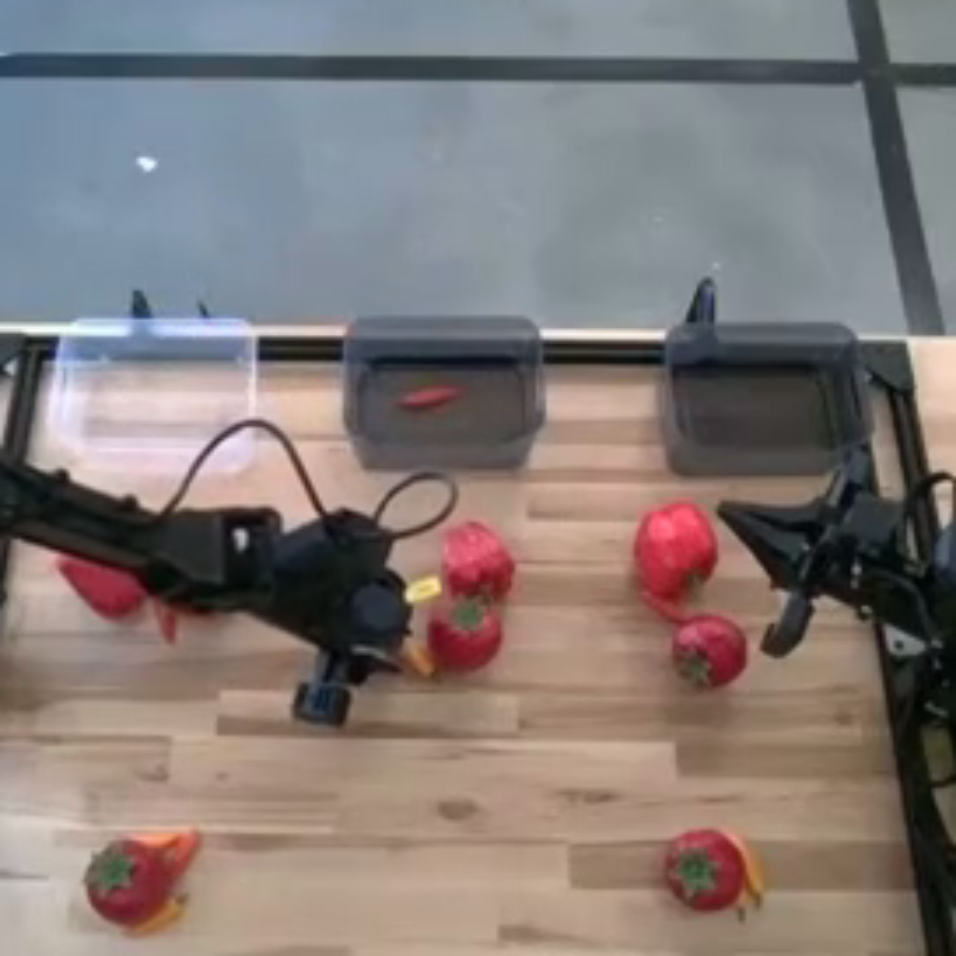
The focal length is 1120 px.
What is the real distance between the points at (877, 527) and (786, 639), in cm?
10.7
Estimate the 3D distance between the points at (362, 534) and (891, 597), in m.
0.413
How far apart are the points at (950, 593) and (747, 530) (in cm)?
16.0
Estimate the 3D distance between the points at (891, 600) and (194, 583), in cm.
53.7
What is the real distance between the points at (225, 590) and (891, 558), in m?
0.518
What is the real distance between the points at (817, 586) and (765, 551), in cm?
5.0
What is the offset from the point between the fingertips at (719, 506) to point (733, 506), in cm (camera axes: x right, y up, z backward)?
0.9, 0.0, 0.7
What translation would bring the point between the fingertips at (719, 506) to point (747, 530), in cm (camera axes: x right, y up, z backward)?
1.9, -2.0, 1.3
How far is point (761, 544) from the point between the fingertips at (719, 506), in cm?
4.6
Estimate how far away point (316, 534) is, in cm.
84.9
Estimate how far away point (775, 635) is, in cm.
85.4
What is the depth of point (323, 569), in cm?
86.3
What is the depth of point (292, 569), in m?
0.875
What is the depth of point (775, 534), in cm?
89.7
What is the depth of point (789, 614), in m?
0.851
